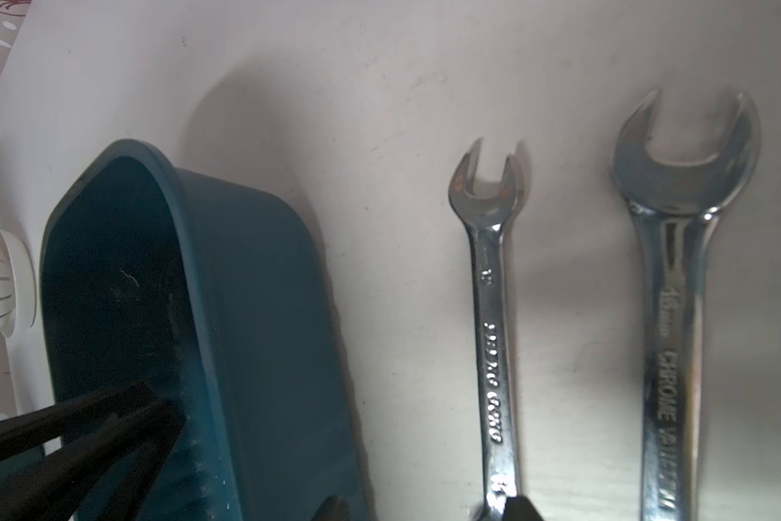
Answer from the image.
In the eye-in-hand camera, the up/down gap between the gripper's aim and the small wrench at column 495, row 340 is 0.02 meters up.
The lateral correction needed for the small wrench at column 495, row 340 is to the right.
In the wrist camera frame, the gripper points at the box at column 256, row 317 by going up.
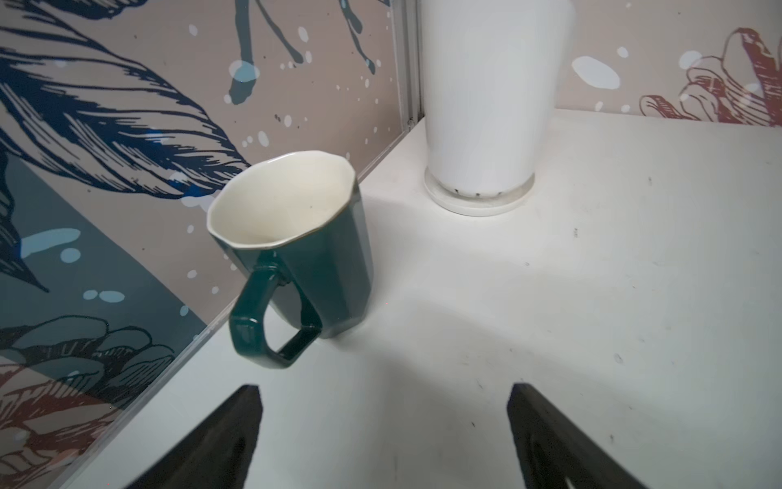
In the eye-in-hand camera, the up/down gap between the gripper's aim and the white utensil pot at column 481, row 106 is 0.08 meters up.
The lateral correction needed for the white utensil pot is to the right.
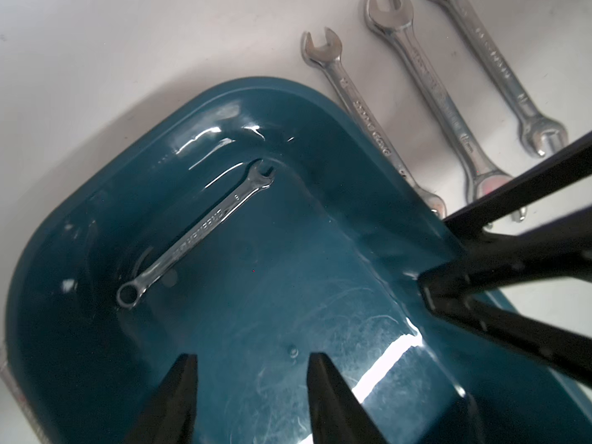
The lateral correction needed for the wrench is to the left.
